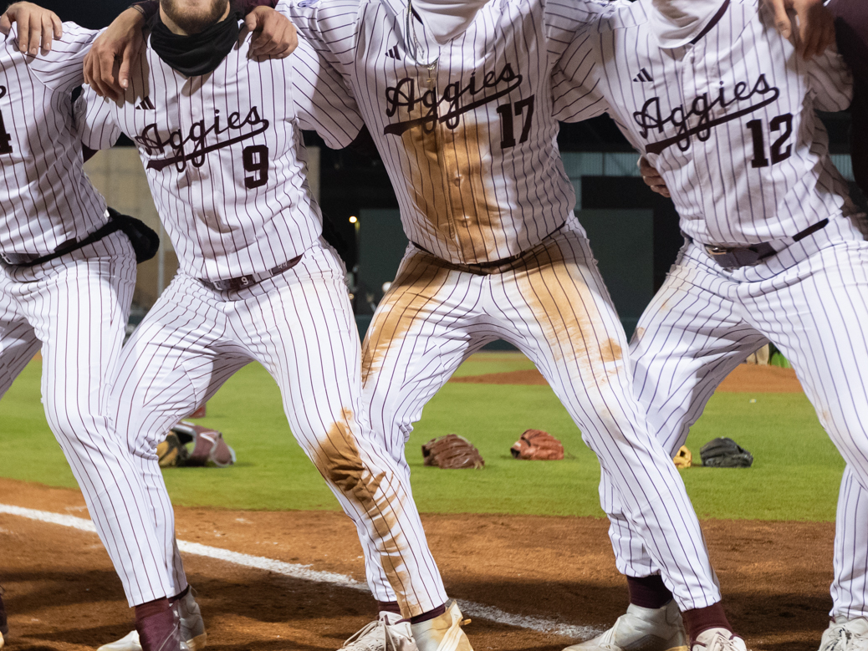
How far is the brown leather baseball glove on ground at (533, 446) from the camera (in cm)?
935.2
